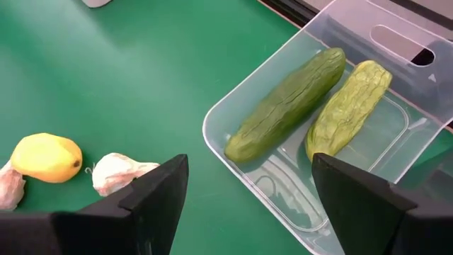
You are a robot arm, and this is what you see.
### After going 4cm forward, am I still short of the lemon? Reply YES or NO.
YES.

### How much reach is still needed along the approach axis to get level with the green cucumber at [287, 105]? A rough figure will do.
12cm.

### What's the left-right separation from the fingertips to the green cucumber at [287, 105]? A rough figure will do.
Close to 5cm to the right.

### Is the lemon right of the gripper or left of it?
Hmm, left.

